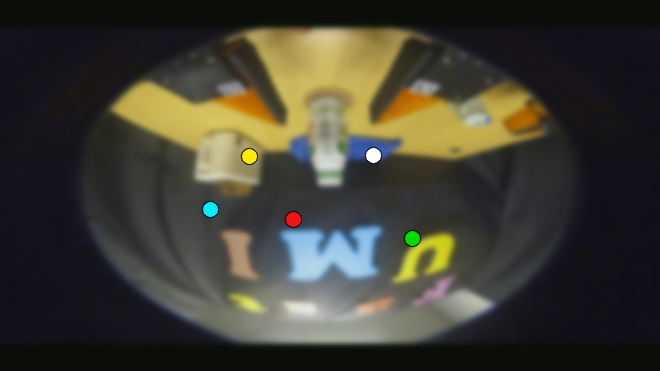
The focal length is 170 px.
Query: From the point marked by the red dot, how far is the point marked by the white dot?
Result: 37.7 centimetres
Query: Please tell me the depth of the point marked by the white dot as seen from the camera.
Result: 54.5 centimetres
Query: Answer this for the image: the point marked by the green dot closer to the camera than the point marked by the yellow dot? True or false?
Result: false
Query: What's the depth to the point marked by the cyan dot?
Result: 54.7 centimetres
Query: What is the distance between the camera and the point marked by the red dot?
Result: 56.0 centimetres
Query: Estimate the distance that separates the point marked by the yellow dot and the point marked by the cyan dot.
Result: 34.9 centimetres
